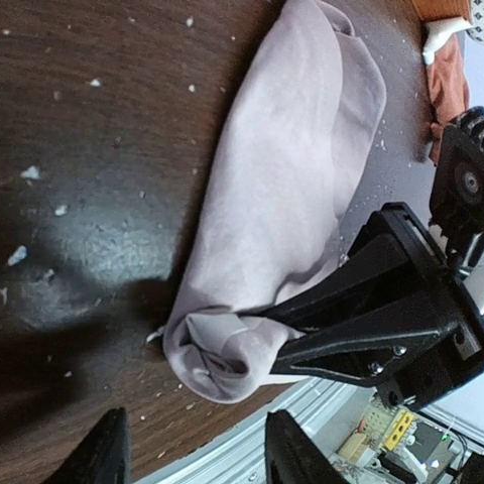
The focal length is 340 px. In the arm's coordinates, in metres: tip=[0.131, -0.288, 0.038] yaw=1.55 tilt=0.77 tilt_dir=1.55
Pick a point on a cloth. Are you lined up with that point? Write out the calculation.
Cloth: at (294, 143)
Where the gripper would land, going straight down: (137, 371)
Offset right in the picture ≈ 0.069 m
Offset up in the picture ≈ 0.073 m
Picture right, in the arm's axes = (cos(yaw), sin(yaw)) = (cos(1.55), sin(1.55)) = (0.021, 1.000)
Picture up, in the arm's axes = (-sin(yaw), cos(yaw)) = (-1.000, 0.021)
Move = offset right · picture right + offset up · picture up = 0.069 · (0.021, 1.000) + 0.073 · (-1.000, 0.021) = (-0.072, 0.071) m
New position = tip + move = (0.131, -0.288) + (-0.072, 0.071) = (0.059, -0.217) m
Length of the move = √((-0.072)² + 0.071²) = 0.101 m
Lined up (within 0.02 m)? 0.101 ≥ 0.02, so no
